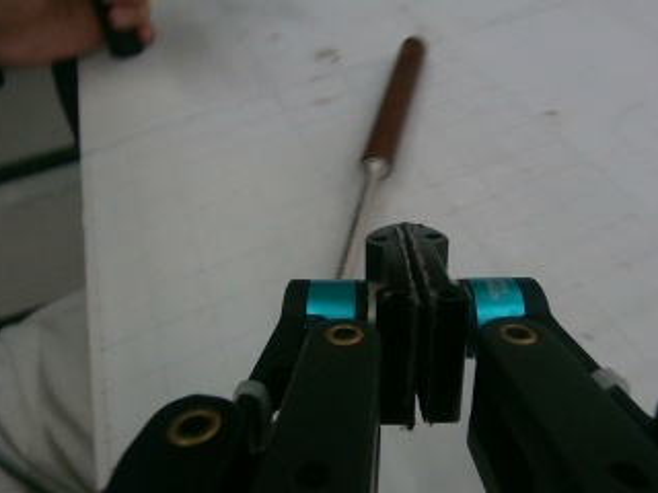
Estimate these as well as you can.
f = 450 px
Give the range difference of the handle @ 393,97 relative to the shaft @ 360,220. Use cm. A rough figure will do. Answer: about 4cm
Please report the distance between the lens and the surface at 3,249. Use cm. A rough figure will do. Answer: about 127cm
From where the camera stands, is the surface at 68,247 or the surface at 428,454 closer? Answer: the surface at 428,454
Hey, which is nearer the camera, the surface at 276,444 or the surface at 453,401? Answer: the surface at 276,444
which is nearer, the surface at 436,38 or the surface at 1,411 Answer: the surface at 1,411
